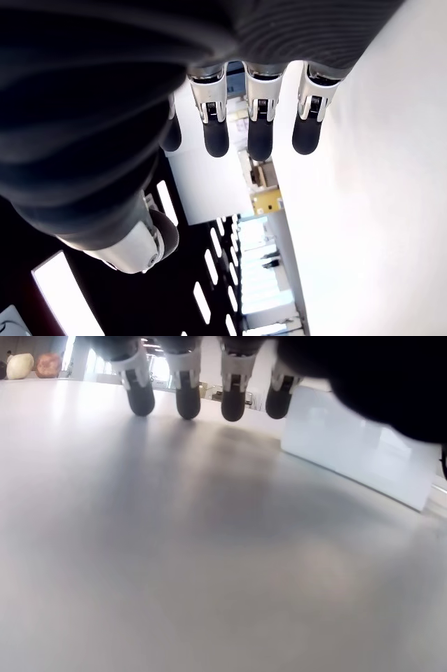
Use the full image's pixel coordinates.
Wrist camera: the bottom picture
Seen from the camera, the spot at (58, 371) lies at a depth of 59cm.
